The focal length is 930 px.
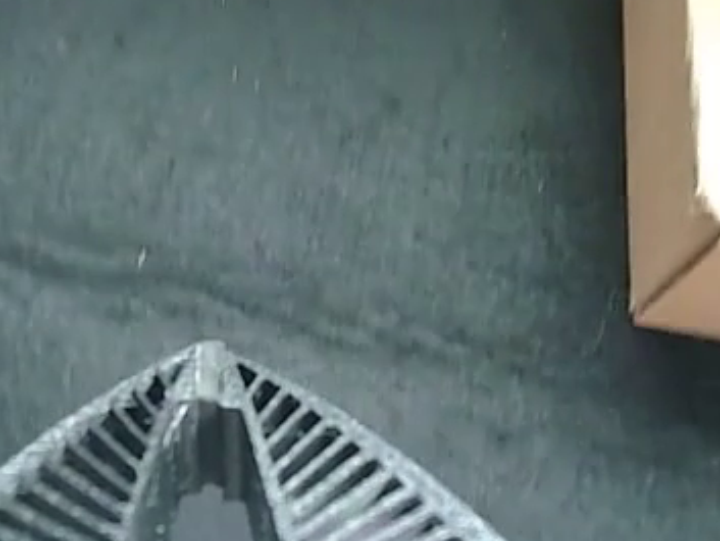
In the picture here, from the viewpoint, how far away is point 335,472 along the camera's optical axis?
10.1 cm

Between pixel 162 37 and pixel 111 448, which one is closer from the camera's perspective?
pixel 111 448

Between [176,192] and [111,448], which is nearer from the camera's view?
[111,448]

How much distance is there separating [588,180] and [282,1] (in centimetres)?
7.5

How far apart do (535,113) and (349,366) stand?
0.241ft

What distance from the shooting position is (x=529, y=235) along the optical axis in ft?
0.596

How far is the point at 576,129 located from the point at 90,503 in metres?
0.137

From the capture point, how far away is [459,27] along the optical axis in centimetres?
20.5

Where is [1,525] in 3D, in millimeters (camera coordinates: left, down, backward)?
(35, 25, -89)

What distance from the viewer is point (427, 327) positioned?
0.167 meters

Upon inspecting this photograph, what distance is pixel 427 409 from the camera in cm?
15.9

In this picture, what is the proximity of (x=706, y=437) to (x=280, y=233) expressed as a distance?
0.083 metres

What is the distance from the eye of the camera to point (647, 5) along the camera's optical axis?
200 millimetres

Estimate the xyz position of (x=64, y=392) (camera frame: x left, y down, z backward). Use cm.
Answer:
(4.7, 2.0, -14.6)

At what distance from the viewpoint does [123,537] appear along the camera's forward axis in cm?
9.1

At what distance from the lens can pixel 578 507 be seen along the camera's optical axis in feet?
0.516

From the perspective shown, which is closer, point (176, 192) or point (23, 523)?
point (23, 523)
